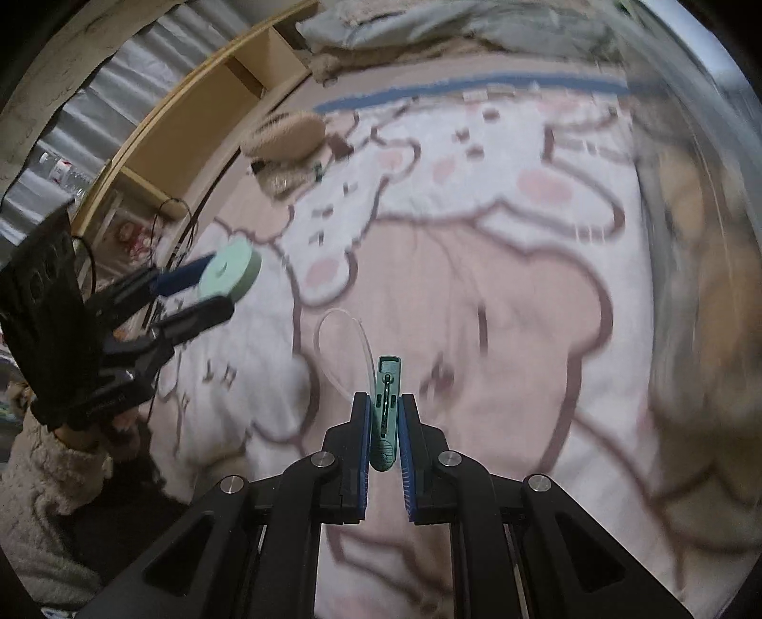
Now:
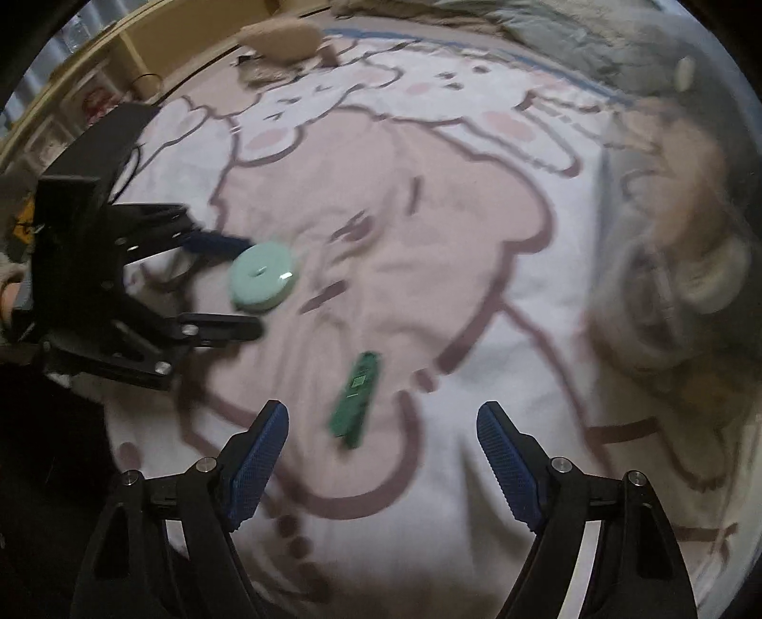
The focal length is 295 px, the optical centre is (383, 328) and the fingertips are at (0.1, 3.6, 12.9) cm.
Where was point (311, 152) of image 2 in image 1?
[372, 290]
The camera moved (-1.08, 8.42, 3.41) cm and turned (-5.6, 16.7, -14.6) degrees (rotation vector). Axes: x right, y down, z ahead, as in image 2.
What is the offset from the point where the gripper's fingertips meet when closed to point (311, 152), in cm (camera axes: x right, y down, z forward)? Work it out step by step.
In image 1: (372, 290)
Lens distortion: too large to triangulate
Depth by eye ≈ 23.3 cm
Right of the camera ≈ -6.7 cm
Down from the camera ≈ -16.4 cm
From the fingertips = (right, down, depth) − fingertips = (-6.7, -16.4, 23.3) − (0.1, 3.6, 12.9) = (-6.8, -20.0, 10.4) cm
Would the fingertips close on that exact spot? no
